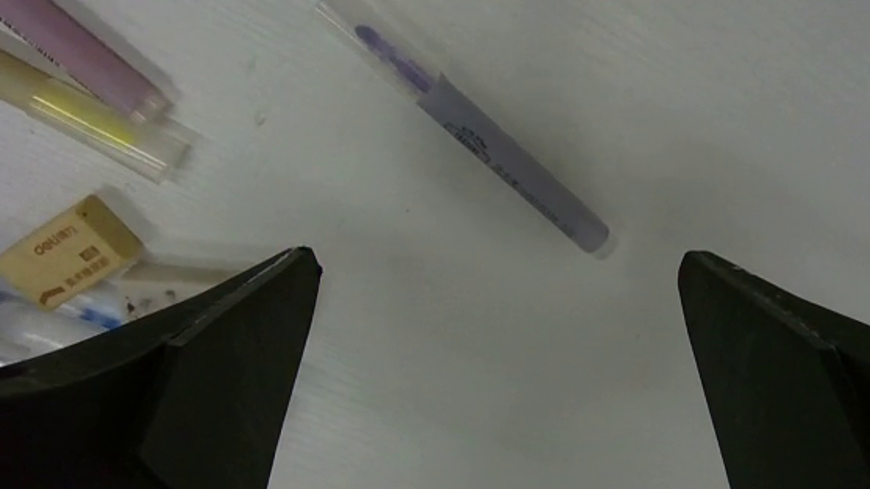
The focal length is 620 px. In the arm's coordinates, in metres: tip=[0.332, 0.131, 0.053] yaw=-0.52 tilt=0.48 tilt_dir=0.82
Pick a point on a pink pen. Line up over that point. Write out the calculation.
Pink pen: at (28, 10)
Spot straight below the gripper: (479, 183)
Error right in the picture ≈ -0.117 m
Error up in the picture ≈ 0.057 m
Picture right, in the arm's axes = (cos(yaw), sin(yaw)) = (cos(-0.52), sin(-0.52)) = (0.868, -0.497)
Picture up, in the arm's axes = (-sin(yaw), cos(yaw)) = (0.497, 0.868)
Move = error right × picture right + error up × picture up = -0.117 × (0.868, -0.497) + 0.057 × (0.497, 0.868) = (-0.073, 0.108) m
Target = tip + move = (0.332, 0.131) + (-0.073, 0.108) = (0.259, 0.239) m
Distance to move = √((-0.073)² + 0.108²) = 0.130 m
Lined up already (within 0.02 m)? 0.130 ≥ 0.02, so no
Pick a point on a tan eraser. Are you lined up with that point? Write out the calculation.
Tan eraser: at (85, 244)
Spot straight below the gripper: (479, 183)
Error right in the picture ≈ -0.116 m
Error up in the picture ≈ -0.008 m
Picture right, in the arm's axes = (cos(yaw), sin(yaw)) = (cos(-0.52), sin(-0.52)) = (0.868, -0.497)
Picture up, in the arm's axes = (-sin(yaw), cos(yaw)) = (0.497, 0.868)
Move = error right × picture right + error up × picture up = -0.116 × (0.868, -0.497) + (-0.008) × (0.497, 0.868) = (-0.105, 0.051) m
Target = tip + move = (0.332, 0.131) + (-0.105, 0.051) = (0.227, 0.182) m
Distance to move = √((-0.105)² + 0.051²) = 0.117 m
Lined up (within 0.02 m)? 0.117 ≥ 0.02, so no
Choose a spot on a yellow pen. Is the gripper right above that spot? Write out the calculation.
Yellow pen: at (150, 147)
Spot straight below the gripper: (479, 183)
Error right in the picture ≈ -0.096 m
Error up in the picture ≈ 0.017 m
Picture right, in the arm's axes = (cos(yaw), sin(yaw)) = (cos(-0.52), sin(-0.52)) = (0.868, -0.497)
Picture up, in the arm's axes = (-sin(yaw), cos(yaw)) = (0.497, 0.868)
Move = error right × picture right + error up × picture up = -0.096 × (0.868, -0.497) + 0.017 × (0.497, 0.868) = (-0.075, 0.062) m
Target = tip + move = (0.332, 0.131) + (-0.075, 0.062) = (0.257, 0.193) m
Distance to move = √((-0.075)² + 0.062²) = 0.097 m
Lined up (within 0.02 m)? 0.097 ≥ 0.02, so no
